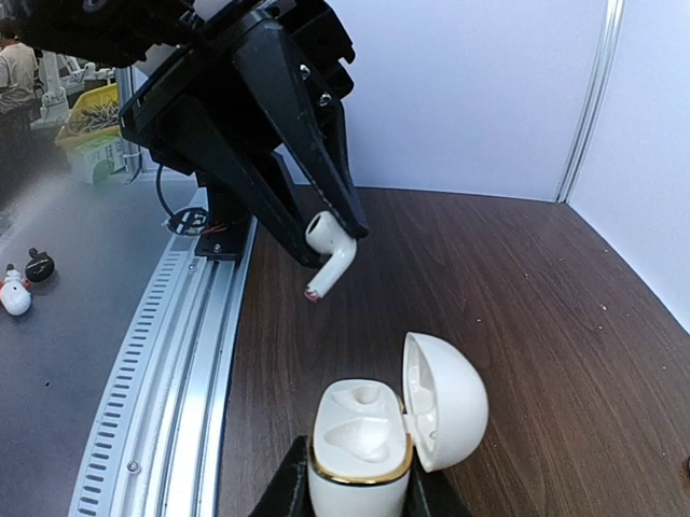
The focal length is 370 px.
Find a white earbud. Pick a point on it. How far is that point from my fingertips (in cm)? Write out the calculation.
Where the fingertips would meet: at (356, 451), depth ≈ 9.2 cm
White earbud: at (327, 237), depth ≈ 11.8 cm
Ahead = object depth − fingertip depth = 11.8 − 9.2 = 2.6 cm
Right of the fingertips ≈ -0.9 cm
Down from the fingertips ≈ -6.1 cm
Total distance = √(ahead² + right² + down²) = √(2.6² + (-0.9)² + (-6.1)²) = 6.7 cm
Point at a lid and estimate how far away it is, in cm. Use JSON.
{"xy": [446, 403], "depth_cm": 6.7}
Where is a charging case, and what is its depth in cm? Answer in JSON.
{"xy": [364, 441], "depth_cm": 7.3}
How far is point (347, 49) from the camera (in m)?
0.151
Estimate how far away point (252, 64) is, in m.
0.107
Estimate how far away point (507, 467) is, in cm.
27.4
